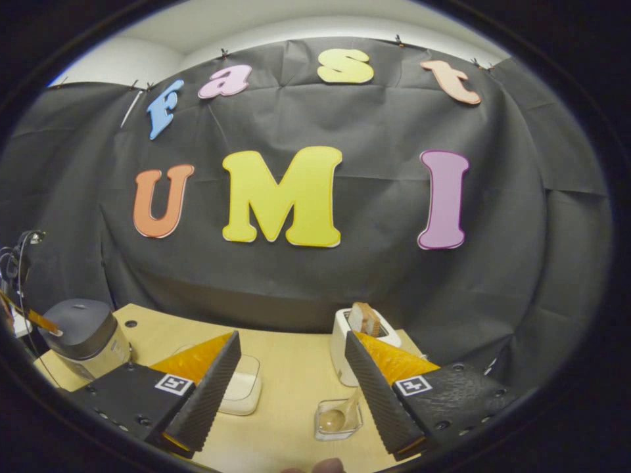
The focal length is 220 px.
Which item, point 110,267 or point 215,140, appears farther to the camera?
point 110,267

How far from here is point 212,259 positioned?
0.63 metres

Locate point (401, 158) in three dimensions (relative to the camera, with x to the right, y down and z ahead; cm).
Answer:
(24.0, -24.5, 52.8)

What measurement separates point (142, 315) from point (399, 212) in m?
1.03

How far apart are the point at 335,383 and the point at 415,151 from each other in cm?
71.8

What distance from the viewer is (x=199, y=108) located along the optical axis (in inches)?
25.00

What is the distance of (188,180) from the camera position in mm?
645

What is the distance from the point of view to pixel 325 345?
0.60m

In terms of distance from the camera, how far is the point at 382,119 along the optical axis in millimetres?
533

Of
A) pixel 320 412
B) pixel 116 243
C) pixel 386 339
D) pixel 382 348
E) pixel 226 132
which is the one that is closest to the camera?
pixel 382 348

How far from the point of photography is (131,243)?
2.213ft

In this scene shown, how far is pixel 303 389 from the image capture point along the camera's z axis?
0.38 meters

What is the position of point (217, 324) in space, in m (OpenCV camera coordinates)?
(-0.361, 0.367, 0.683)

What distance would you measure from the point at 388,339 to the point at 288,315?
334 millimetres

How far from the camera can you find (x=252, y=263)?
611 millimetres

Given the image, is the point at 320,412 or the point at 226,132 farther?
the point at 226,132

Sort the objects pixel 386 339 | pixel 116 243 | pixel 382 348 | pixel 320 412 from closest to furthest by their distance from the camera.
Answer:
pixel 382 348 → pixel 320 412 → pixel 386 339 → pixel 116 243

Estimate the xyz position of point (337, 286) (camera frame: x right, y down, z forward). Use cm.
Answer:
(6.3, 15.4, 58.0)

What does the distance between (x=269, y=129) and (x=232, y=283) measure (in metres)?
0.56

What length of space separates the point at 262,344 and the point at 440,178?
2.464 ft

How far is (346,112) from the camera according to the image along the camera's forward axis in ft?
1.80

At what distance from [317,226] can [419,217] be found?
27.4cm

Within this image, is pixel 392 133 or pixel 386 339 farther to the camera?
pixel 392 133
